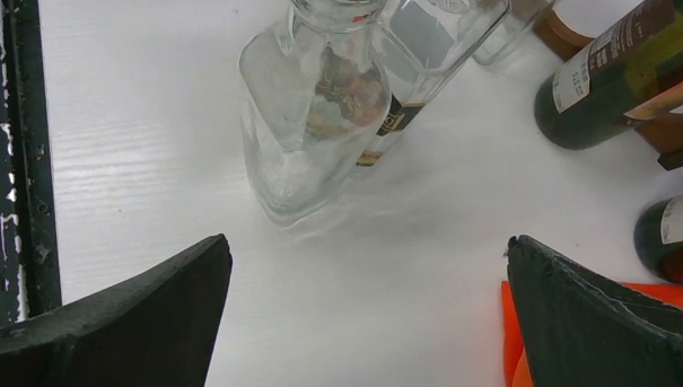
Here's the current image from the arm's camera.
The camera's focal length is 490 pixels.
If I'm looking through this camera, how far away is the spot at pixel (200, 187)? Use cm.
Around 36.7 cm.
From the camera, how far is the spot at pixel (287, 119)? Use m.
Estimated at 0.190 m.
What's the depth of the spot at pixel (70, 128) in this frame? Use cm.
Maybe 36.3 cm.
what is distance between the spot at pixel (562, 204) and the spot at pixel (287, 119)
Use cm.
Close to 30.8 cm.
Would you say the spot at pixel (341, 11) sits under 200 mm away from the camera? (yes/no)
yes
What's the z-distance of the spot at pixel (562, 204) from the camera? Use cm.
41.0 cm from the camera.
